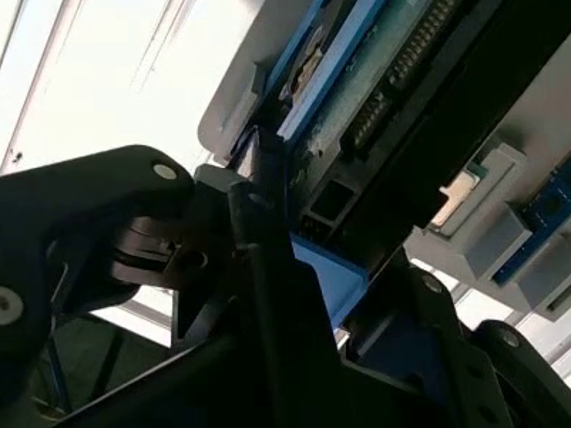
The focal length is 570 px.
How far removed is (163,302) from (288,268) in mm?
236

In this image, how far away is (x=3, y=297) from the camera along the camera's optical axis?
71 millimetres

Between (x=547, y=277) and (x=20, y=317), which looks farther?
(x=547, y=277)

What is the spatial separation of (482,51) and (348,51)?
0.047 m

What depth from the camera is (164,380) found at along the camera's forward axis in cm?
7.5

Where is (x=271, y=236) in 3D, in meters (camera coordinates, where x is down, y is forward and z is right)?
(0.004, 0.107, -0.003)

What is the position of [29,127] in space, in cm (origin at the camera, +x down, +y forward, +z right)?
(-4.2, 27.0, -12.4)

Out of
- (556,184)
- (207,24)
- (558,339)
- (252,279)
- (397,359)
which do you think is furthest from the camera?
(558,339)

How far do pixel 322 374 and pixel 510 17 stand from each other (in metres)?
0.068

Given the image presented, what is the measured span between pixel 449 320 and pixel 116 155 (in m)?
0.076

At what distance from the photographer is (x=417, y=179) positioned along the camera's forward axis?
0.369ft

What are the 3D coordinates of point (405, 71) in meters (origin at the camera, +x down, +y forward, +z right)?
(-0.028, 0.112, 0.023)

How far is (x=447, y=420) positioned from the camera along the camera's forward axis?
8.7 cm

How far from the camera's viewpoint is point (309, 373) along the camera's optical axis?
7.8 cm

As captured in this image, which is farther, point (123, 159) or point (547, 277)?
point (547, 277)

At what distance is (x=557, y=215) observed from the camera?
0.843ft

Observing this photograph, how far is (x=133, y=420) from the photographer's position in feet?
0.222

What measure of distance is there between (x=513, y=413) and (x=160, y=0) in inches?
8.19

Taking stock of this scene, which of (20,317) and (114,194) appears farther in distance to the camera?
(114,194)

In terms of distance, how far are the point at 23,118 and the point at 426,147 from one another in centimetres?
22.3

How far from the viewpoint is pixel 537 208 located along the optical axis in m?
0.269

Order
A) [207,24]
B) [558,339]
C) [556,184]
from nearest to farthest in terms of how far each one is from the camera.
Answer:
[207,24]
[556,184]
[558,339]

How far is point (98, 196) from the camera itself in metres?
0.097
